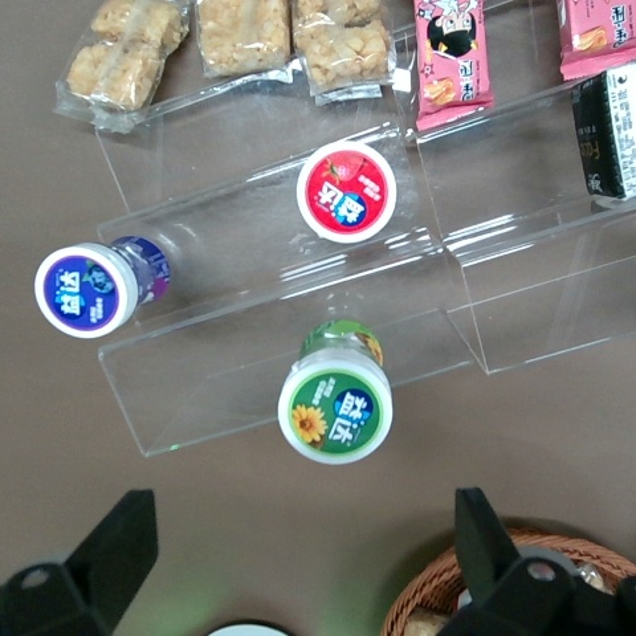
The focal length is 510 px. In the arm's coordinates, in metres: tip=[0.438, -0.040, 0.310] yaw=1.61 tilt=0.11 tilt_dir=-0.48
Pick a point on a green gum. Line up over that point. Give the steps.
Green gum: pixel (337, 404)
Going straight down, the gripper lands at: (332, 391)
Gap right in the picture ≈ 0.003 m
Gap up in the picture ≈ -0.007 m
Picture right, in the arm's axes = (cos(yaw), sin(yaw)) = (cos(1.61), sin(1.61)) = (-0.039, 0.999)
Picture up, in the arm's axes = (-sin(yaw), cos(yaw)) = (-0.999, -0.039)
Move = gap right × picture right + gap up × picture up = 0.003 × (-0.039, 0.999) + (-0.007) × (-0.999, -0.039) = (0.007, 0.003) m
Target = tip + move = (0.438, -0.040) + (0.007, 0.003) = (0.445, -0.037) m
Distance to move = √(0.007² + 0.003²) = 0.008 m
Lined up already (within 0.02 m)? 0.008 < 0.02, so yes
